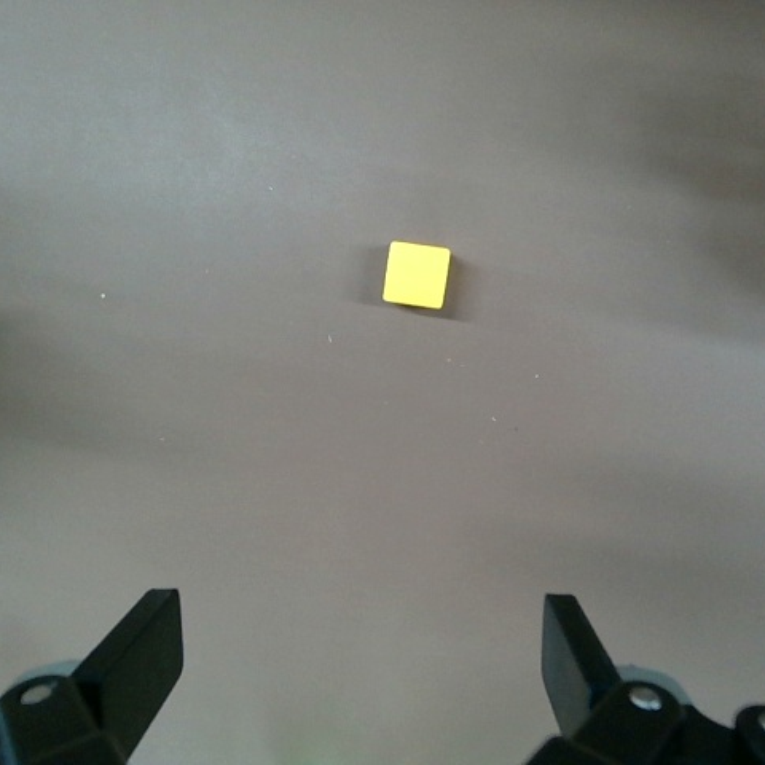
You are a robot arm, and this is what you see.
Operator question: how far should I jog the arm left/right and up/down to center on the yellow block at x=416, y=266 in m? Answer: 0.021 right, then 0.116 up
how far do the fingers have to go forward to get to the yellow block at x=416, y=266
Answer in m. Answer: 0.363
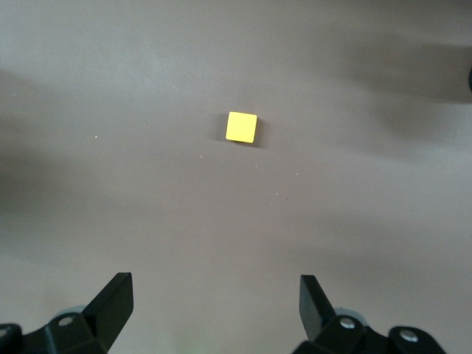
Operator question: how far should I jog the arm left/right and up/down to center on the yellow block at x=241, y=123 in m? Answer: 0.021 right, then 0.116 up
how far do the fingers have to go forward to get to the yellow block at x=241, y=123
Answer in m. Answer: 0.363
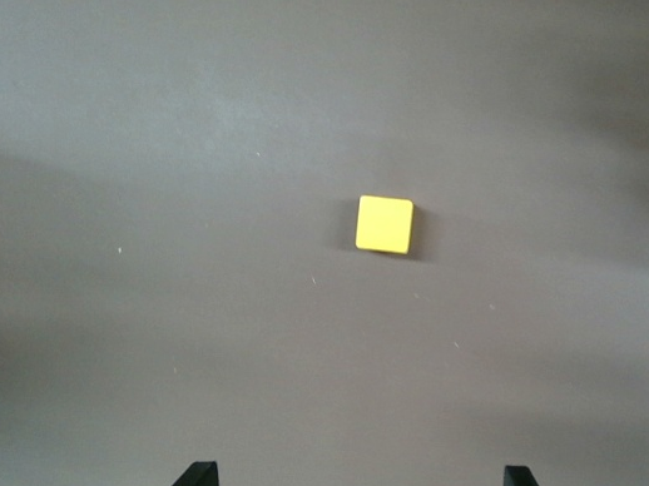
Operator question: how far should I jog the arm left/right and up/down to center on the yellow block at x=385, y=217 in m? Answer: 0.002 right, then 0.104 up
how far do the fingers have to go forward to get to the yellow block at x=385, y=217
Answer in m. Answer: 0.314
